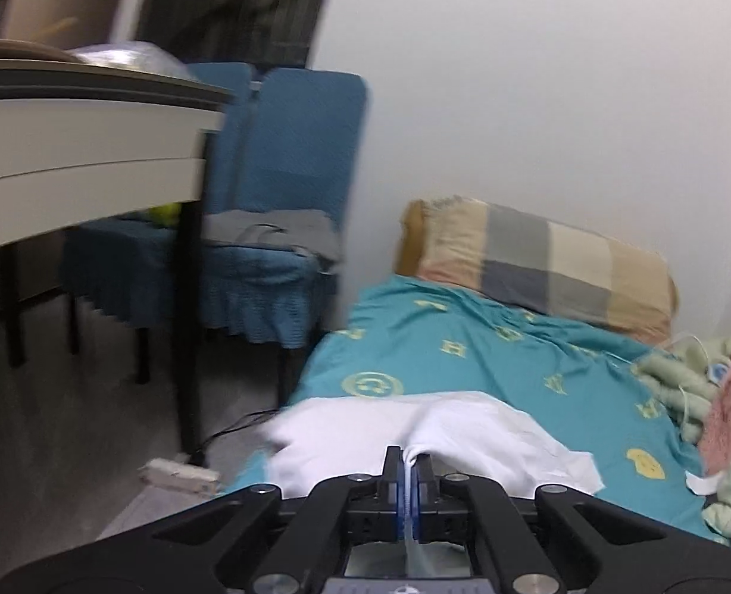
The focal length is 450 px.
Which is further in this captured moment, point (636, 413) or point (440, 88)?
point (440, 88)

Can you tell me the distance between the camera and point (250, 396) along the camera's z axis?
1206 millimetres

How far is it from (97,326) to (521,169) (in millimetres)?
1495

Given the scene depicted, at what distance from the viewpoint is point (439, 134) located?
4.196ft

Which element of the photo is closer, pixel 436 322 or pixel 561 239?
pixel 436 322

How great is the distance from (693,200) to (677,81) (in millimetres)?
397

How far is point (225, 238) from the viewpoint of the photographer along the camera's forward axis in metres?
1.052

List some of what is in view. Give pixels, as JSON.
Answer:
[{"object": "white shirt", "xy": [462, 435]}, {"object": "white desk", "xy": [46, 137]}]

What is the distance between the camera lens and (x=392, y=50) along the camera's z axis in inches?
48.96

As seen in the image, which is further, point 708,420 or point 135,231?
point 135,231

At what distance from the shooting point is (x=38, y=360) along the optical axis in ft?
3.713

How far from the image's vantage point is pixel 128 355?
4.150 feet

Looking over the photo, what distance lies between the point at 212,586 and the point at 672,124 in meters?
1.527

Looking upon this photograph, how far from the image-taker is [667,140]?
108.9cm

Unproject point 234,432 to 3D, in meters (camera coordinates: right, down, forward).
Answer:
(-0.337, 0.334, 1.056)

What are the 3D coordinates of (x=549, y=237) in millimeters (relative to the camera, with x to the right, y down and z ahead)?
(470, -162, 1077)

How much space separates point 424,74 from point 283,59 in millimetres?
525

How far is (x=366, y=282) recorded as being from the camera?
1.448 metres
